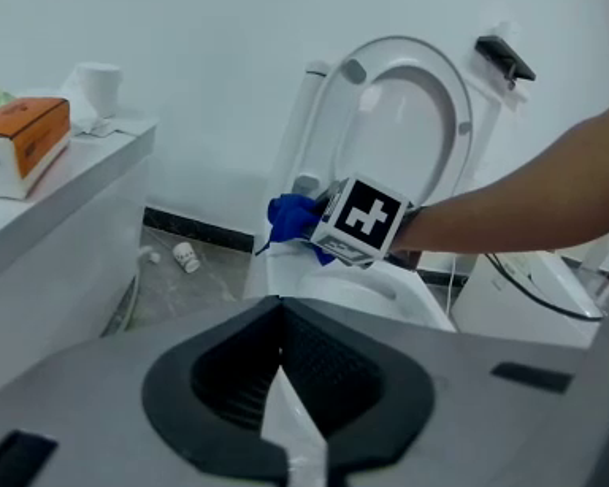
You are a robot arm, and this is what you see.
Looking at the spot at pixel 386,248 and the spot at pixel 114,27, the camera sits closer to the spot at pixel 386,248.
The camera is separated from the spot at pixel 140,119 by 395 mm.
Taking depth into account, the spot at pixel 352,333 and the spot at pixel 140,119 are 561 mm apart.
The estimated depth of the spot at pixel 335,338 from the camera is 84 mm.
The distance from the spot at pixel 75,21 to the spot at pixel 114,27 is 173 mm.
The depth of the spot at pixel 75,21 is 336 mm.
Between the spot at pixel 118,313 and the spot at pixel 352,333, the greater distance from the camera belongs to the spot at pixel 118,313.
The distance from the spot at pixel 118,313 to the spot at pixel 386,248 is 684 mm.
